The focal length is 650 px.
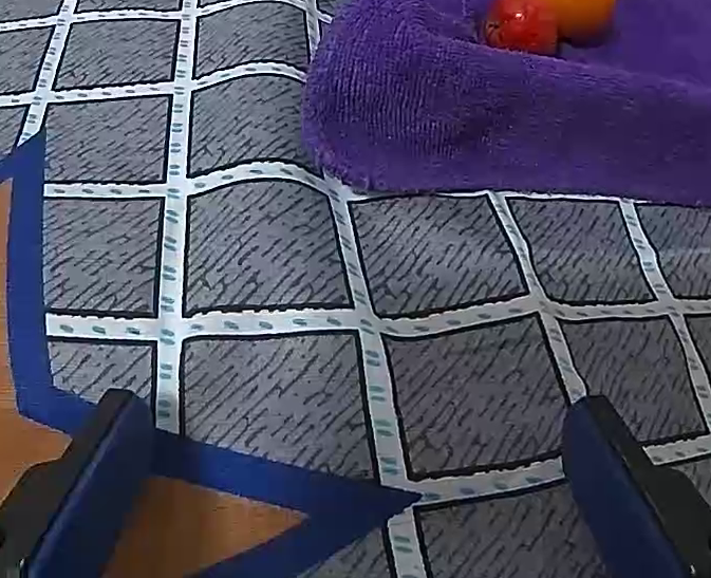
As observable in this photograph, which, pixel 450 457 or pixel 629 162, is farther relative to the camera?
pixel 629 162

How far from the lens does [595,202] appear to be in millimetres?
170

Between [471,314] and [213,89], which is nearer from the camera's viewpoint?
[471,314]

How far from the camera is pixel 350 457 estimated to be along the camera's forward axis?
0.385 feet

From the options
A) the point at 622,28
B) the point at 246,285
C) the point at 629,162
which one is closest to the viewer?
the point at 246,285

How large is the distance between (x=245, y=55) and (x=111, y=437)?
0.121 m

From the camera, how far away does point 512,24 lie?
18.3 centimetres

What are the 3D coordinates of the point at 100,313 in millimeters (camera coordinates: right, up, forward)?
(-52, -6, 127)

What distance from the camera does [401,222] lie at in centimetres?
15.5

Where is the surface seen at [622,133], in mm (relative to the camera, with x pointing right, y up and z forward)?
(70, 39, 156)

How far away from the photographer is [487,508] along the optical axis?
4.53 inches

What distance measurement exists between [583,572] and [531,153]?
0.329 feet

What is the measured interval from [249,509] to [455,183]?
9.3 centimetres

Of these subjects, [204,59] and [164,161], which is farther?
[204,59]

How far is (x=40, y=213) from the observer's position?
0.138 meters

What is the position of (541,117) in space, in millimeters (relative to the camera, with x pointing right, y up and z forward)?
(46, 41, 151)

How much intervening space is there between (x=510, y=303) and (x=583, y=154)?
47 millimetres

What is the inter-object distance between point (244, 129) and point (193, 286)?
4.7cm

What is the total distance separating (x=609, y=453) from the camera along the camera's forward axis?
0.304 ft

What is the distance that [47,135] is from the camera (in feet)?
0.506

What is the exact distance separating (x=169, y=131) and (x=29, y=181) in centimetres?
3.9

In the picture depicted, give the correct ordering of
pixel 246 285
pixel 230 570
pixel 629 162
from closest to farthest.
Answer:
pixel 230 570, pixel 246 285, pixel 629 162

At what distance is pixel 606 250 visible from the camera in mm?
161
